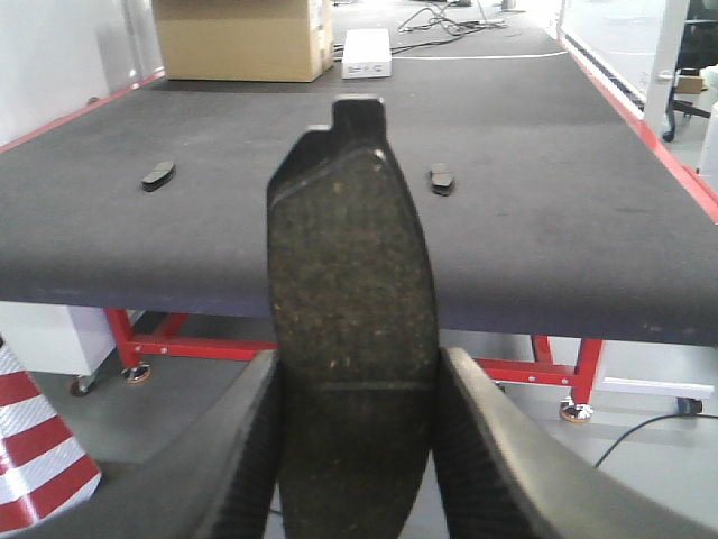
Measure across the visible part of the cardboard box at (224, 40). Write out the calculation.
True span ≈ 50.1 cm
Edges: (159, 40), (332, 40)
Apparent span = 332 − 159 = 173 px
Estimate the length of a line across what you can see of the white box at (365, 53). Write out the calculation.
True span ≈ 14.2 cm
Edges: (343, 53), (390, 53)
Apparent span = 390 − 343 = 47 px
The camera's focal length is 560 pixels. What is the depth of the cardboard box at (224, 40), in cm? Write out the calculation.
Distance from the camera = focal length × true span / apparent span = 560 × 50.1 / 173 = 162.2 cm
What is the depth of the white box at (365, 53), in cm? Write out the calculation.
Distance from the camera = focal length × true span / apparent span = 560 × 14.2 / 47 = 169.2 cm
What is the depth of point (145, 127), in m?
1.256
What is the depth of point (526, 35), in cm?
211.4
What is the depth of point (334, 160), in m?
0.106
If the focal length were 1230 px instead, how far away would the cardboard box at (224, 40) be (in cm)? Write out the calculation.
Distance from the camera = focal length × true span / apparent span = 1230 × 50.1 / 173 = 356.2 cm
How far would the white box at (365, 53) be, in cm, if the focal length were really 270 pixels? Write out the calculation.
Distance from the camera = focal length × true span / apparent span = 270 × 14.2 / 47 = 81.6 cm
